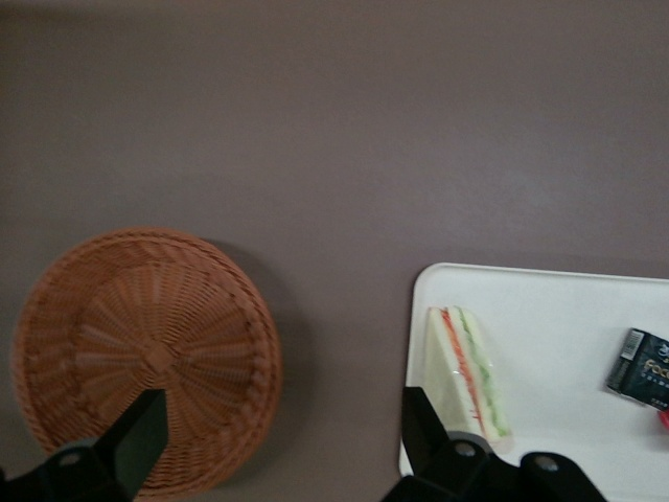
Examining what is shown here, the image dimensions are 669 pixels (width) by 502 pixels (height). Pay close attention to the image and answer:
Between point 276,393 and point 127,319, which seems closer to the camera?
point 276,393

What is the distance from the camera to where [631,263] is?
1.487ft

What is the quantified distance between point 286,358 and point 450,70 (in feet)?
1.248

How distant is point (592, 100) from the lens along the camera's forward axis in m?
0.452

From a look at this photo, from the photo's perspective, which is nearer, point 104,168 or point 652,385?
point 652,385

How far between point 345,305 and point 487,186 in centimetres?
21.2

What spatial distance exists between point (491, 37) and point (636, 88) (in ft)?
0.556

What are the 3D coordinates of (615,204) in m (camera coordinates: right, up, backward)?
(0.313, 0.058, -0.453)

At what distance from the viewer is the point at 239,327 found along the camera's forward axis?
18.20 inches

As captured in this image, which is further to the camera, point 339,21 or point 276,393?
point 339,21

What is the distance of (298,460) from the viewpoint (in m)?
0.477

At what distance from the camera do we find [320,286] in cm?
47.1

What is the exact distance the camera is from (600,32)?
0.451m

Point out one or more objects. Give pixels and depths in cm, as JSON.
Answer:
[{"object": "basket", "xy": [147, 350], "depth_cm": 46.8}, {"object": "sandwich", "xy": [467, 368], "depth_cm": 40.7}]

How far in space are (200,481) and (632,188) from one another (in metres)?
0.571

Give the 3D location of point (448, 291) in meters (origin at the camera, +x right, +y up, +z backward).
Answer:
(0.127, -0.040, -0.461)

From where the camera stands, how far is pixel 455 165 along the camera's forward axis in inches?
18.16

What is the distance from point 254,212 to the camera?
18.63 inches
